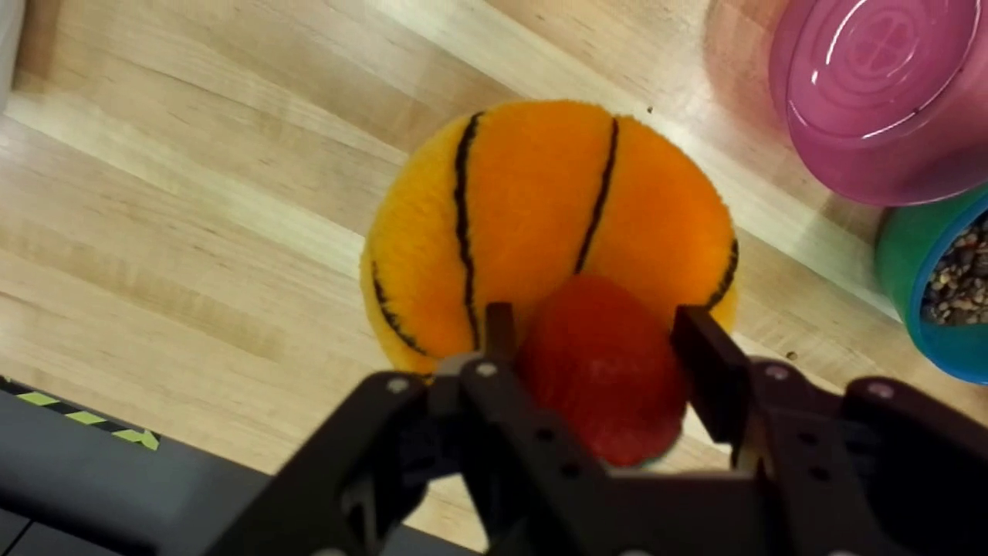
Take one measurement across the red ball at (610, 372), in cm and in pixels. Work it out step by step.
Actual size ~ 4.8 cm
Edges: (541, 307), (678, 436)
Size in the image = sqrt((678 - 541)**2 + (436 - 307)**2) = 188 px
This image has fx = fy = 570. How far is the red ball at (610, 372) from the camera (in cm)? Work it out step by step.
Depth = focal length * actual size / size in the image = 570 * 4.8 / 188 = 14.6 cm
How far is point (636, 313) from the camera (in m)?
0.151
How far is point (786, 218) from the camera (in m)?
0.298
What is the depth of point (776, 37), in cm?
25.1
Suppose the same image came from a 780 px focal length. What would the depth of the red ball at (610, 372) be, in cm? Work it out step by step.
Depth = focal length * actual size / size in the image = 780 * 4.8 / 188 = 19.9 cm
